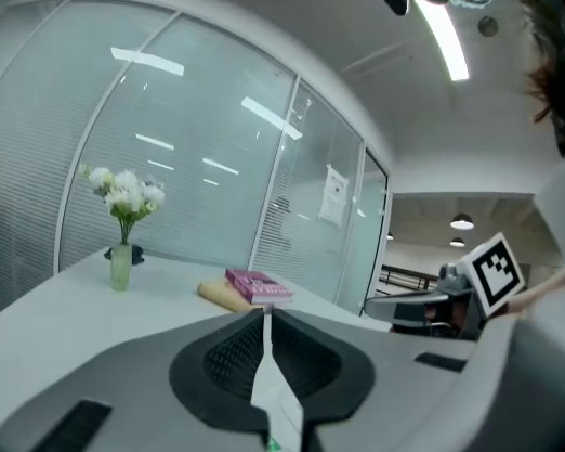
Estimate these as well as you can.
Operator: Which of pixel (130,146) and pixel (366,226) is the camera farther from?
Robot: Pixel (366,226).
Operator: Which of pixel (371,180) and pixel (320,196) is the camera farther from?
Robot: Pixel (371,180).
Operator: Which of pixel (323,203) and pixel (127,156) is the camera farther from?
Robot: Pixel (323,203).
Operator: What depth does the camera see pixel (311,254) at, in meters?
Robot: 1.38 m.
